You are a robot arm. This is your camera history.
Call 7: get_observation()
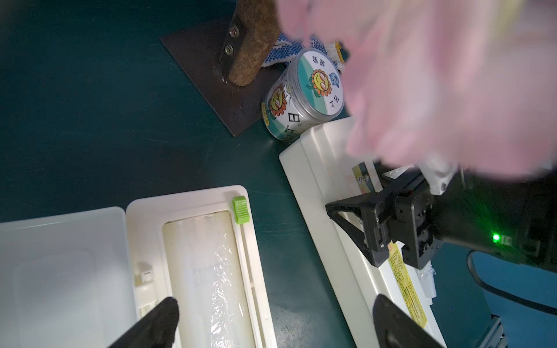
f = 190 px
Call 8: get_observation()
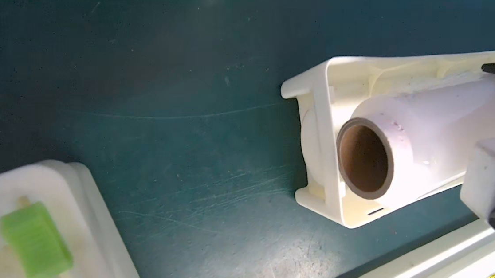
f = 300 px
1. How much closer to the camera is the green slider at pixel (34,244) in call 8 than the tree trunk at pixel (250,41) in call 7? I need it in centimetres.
11.6cm
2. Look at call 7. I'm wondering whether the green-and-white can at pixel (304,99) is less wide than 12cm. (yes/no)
Yes
